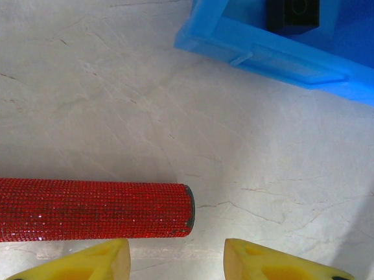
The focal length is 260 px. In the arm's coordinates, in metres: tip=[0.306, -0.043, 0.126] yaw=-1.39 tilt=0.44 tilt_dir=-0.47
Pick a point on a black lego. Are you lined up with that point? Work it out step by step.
Black lego: pixel (293, 13)
Spot straight below the gripper: (143, 199)
Offset right in the image ≈ 0.112 m
Offset up in the image ≈ 0.128 m
Image right, in the arm's axes = (cos(yaw), sin(yaw)) = (cos(-1.39), sin(-1.39)) = (0.180, -0.984)
Image up, in the arm's axes = (-sin(yaw), cos(yaw)) = (0.984, 0.180)
Move = offset right × image right + offset up × image up = 0.112 × (0.180, -0.984) + 0.128 × (0.984, 0.180) = (0.146, -0.087) m
Target = tip + move = (0.306, -0.043) + (0.146, -0.087) = (0.452, -0.130) m
Length of the move = √(0.146² + (-0.087)²) = 0.170 m
Lined up (within 0.02 m)? 0.170 ≥ 0.02, so no
